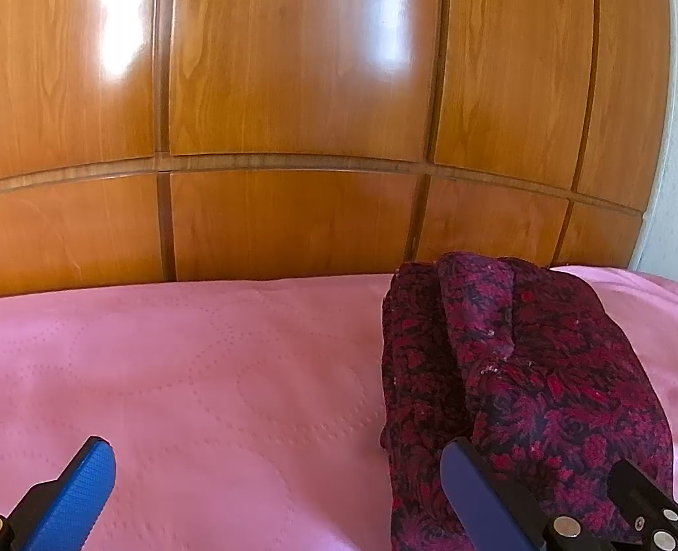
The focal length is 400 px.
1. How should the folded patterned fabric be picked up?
Grip it firmly through its folded layers and lift it slowly so that it does not unfold.
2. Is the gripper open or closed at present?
The gripper is open, with its jaws spread apart.
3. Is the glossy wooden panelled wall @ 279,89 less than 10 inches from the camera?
No.
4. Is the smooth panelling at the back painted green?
No, it is brown wood.
